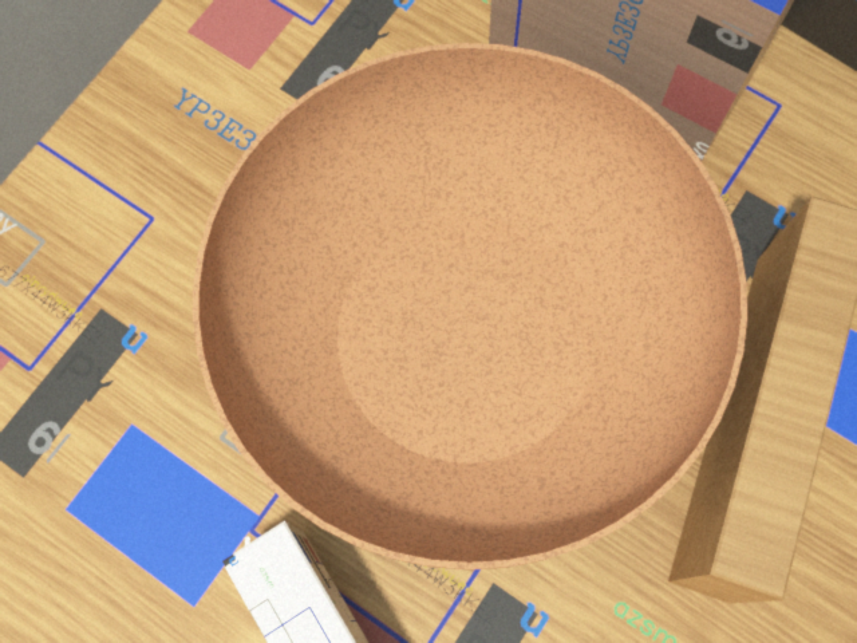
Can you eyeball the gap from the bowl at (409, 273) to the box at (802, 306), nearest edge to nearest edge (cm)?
0.8 centimetres.
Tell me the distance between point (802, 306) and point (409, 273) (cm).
13.6 centimetres.
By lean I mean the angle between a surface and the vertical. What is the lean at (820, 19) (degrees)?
0 deg.
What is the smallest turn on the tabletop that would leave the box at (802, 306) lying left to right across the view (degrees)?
70 deg.
